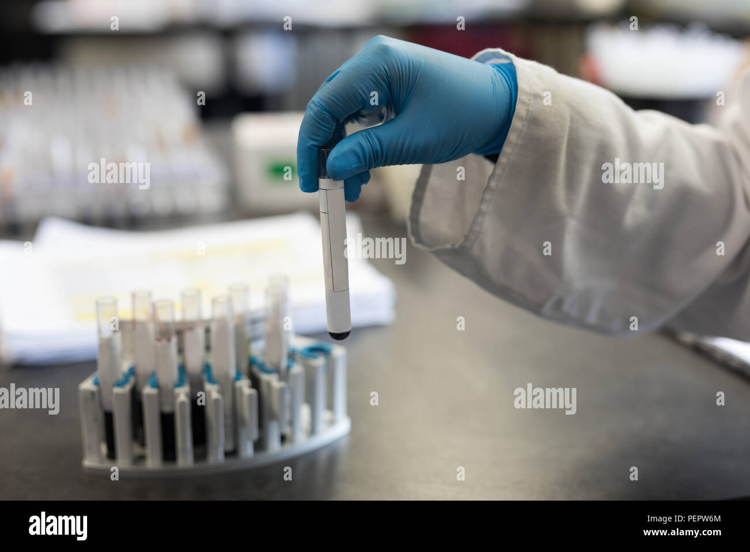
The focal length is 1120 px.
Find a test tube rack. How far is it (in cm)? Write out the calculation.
Location: (254, 413)
Edges: (82, 436), (345, 392)
Size in the image = √((345 - 82)² + (436 - 392)²) = 267 px
Real size ≈ 17.3 cm
Distance from the camera = focal length × real size / size in the image = 1120 × 17.3 / 267 = 72.6 cm
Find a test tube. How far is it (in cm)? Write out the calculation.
Location: (108, 364)
Edges: (107, 297), (109, 457)
Size in the image = √((109 - 107)² + (457 - 297)²) = 160 px
Real size ≈ 10.2 cm
Distance from the camera = focal length × real size / size in the image = 1120 × 10.2 / 160 = 71.4 cm
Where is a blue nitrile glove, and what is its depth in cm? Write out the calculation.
Location: (407, 109)
Edges: (299, 138), (517, 85)
Size in the image = √((517 - 299)² + (138 - 85)²) = 224 px
Real size ≈ 13.5 cm
Distance from the camera = focal length × real size / size in the image = 1120 × 13.5 / 224 = 67.5 cm
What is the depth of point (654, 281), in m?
0.760
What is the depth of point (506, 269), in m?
0.736
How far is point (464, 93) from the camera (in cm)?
67.3
